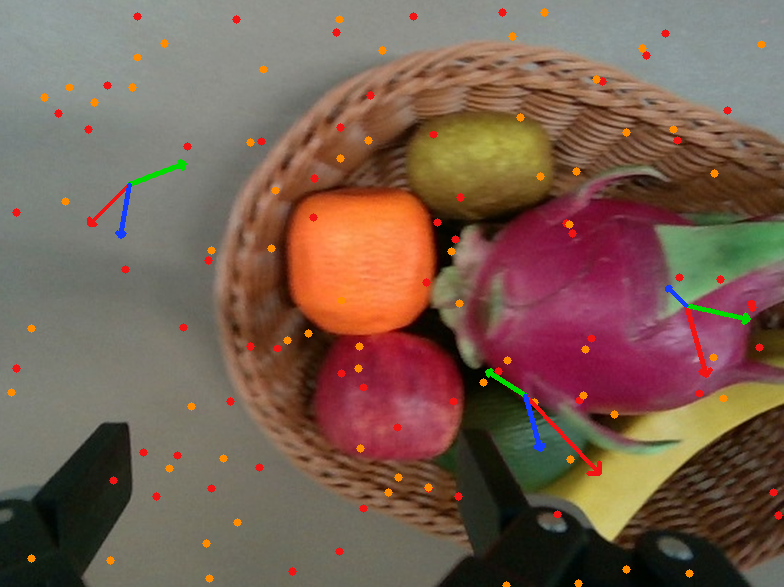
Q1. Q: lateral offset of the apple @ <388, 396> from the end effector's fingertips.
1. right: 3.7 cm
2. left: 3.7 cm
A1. 1

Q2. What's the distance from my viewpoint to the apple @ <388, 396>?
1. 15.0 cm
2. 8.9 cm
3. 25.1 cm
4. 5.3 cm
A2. 3

